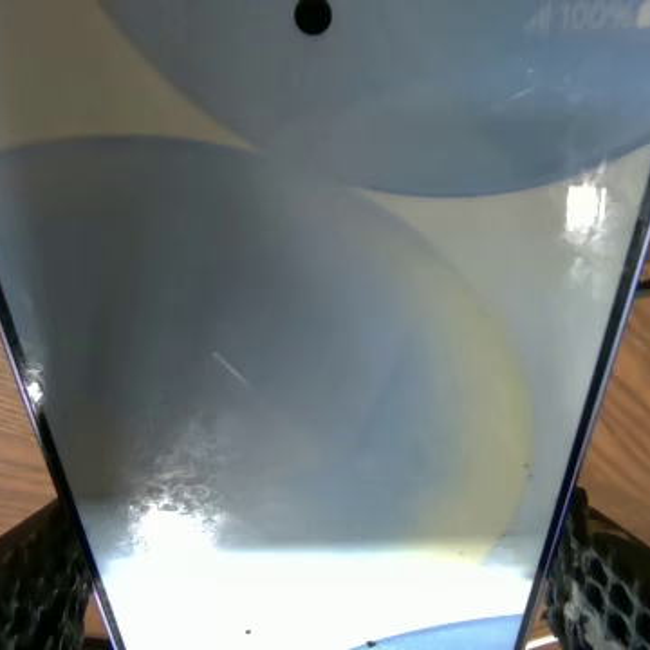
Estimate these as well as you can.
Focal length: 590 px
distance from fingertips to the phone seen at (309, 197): 2.3 in
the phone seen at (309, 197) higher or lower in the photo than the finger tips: higher
